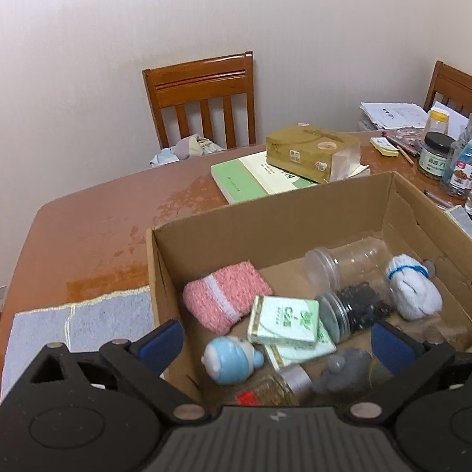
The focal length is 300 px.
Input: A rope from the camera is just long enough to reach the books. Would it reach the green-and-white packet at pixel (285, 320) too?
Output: Yes
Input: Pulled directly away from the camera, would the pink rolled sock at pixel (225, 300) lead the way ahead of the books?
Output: No
